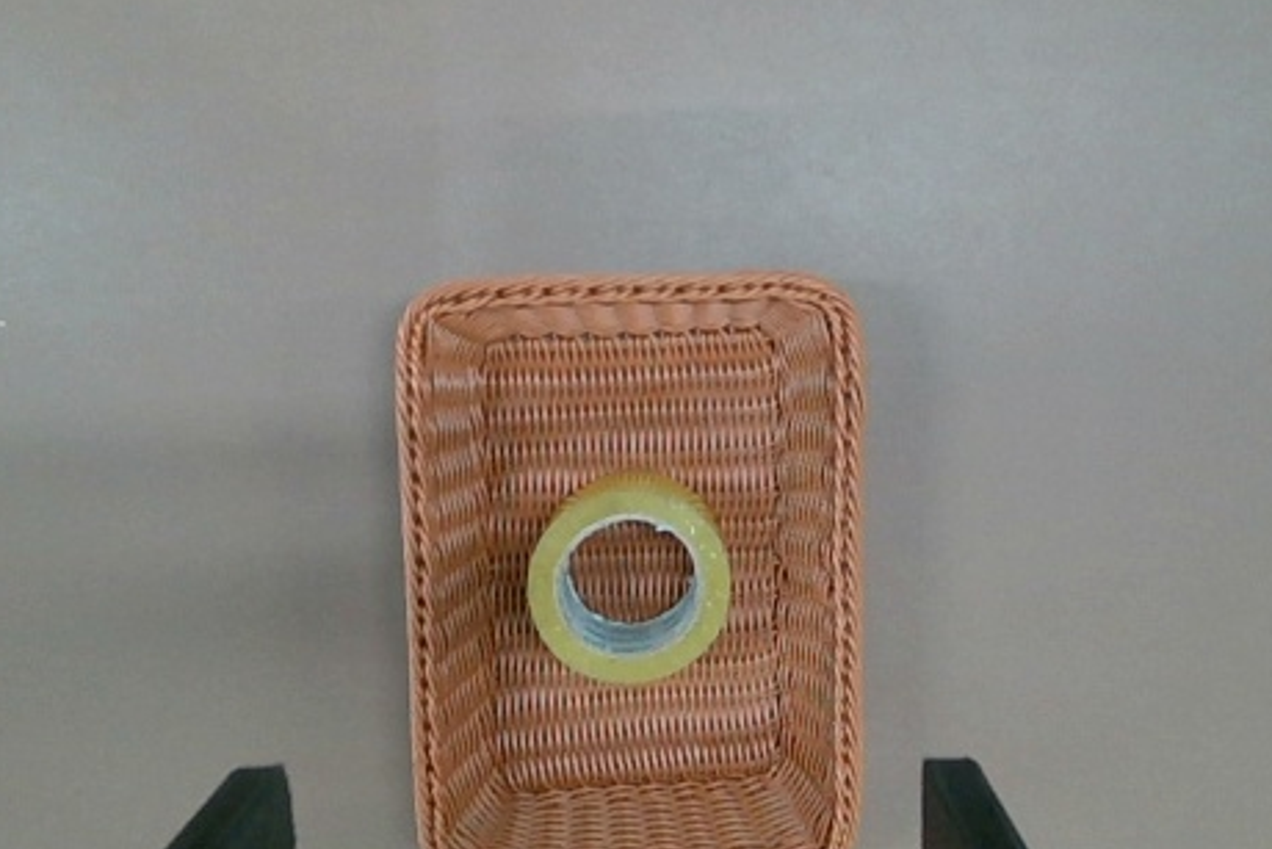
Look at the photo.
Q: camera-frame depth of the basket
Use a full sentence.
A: Relative to the camera, the basket sits at a depth of 65.4 cm.
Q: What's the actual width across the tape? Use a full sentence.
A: To grasp the tape, the gripper must open about 10.9 cm.
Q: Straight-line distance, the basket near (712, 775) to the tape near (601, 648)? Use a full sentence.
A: The basket near (712, 775) and the tape near (601, 648) are 12.2 cm apart.
